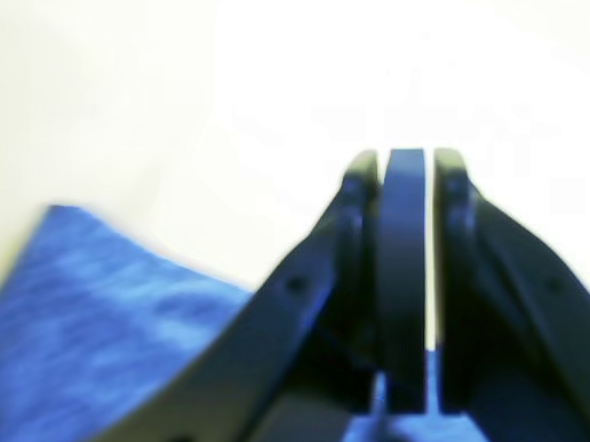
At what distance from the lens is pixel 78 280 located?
0.716ft

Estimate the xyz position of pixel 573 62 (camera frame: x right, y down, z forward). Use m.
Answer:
(0.152, -0.088, 0.321)

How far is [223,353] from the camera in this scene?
3.13 inches

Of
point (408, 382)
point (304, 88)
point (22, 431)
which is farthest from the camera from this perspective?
point (304, 88)

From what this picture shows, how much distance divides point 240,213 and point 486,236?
0.158 meters

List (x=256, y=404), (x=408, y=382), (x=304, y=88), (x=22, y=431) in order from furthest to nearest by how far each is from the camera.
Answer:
(x=304, y=88), (x=22, y=431), (x=408, y=382), (x=256, y=404)

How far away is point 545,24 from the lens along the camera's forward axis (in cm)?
32.8

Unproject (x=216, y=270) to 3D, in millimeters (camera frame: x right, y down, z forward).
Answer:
(-25, 17, 230)

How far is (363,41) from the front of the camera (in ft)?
0.954

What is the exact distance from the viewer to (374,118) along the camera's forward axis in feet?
0.898

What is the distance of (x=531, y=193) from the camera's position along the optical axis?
276 mm

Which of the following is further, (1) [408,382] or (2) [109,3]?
(2) [109,3]

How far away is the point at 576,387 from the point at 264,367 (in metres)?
0.036

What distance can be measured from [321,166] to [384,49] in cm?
7.3

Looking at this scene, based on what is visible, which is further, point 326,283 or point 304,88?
point 304,88

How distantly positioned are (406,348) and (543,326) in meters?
0.031

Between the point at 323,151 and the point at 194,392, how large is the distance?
0.195m

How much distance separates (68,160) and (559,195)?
0.664ft

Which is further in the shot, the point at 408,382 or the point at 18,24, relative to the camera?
the point at 18,24

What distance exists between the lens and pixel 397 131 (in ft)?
0.896

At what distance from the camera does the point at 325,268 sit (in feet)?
0.302

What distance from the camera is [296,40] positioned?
0.925 feet

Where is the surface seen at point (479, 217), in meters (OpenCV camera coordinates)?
(0.029, -0.001, 0.096)
